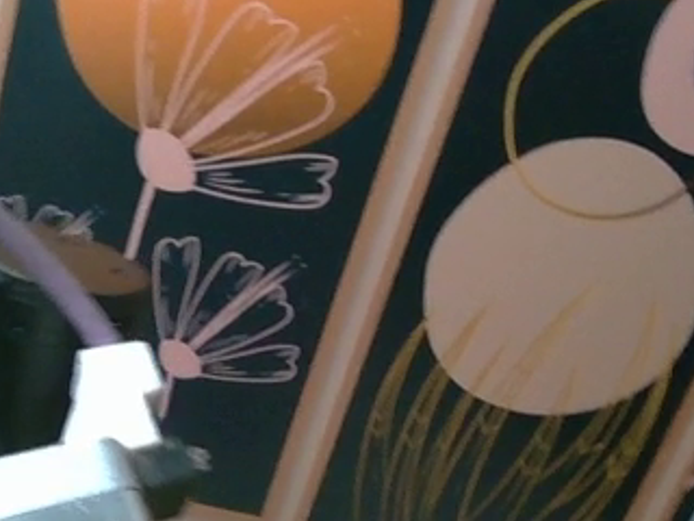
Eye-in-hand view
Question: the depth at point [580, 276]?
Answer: 0.784 meters, roughly.

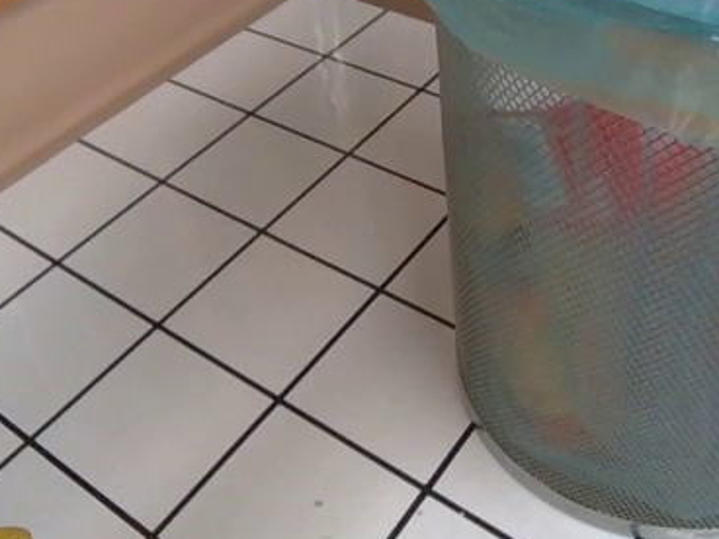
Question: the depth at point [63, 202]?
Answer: 0.573 meters, roughly.

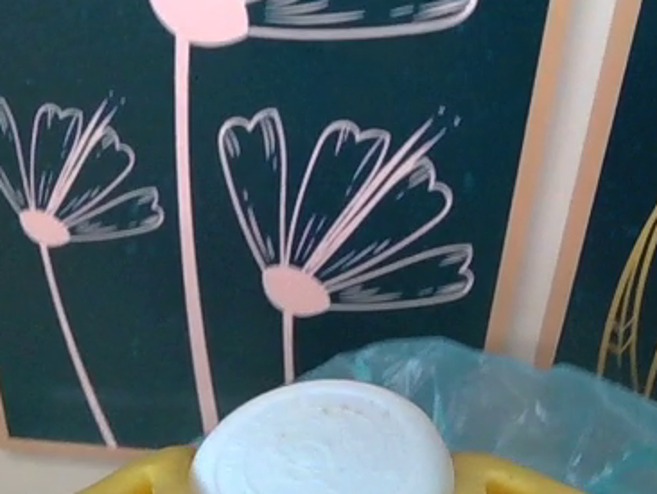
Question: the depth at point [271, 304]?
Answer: 0.421 meters, roughly.

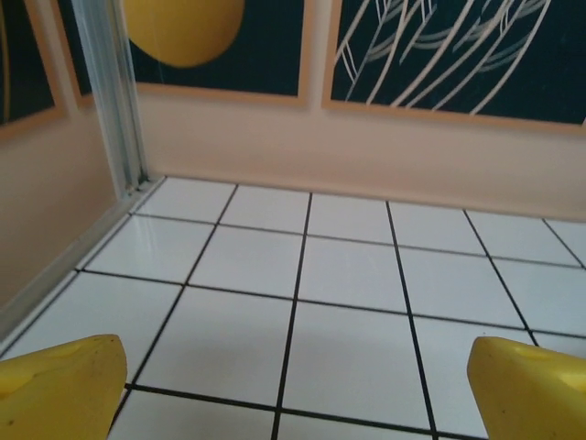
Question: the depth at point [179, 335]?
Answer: 0.278 meters, roughly.

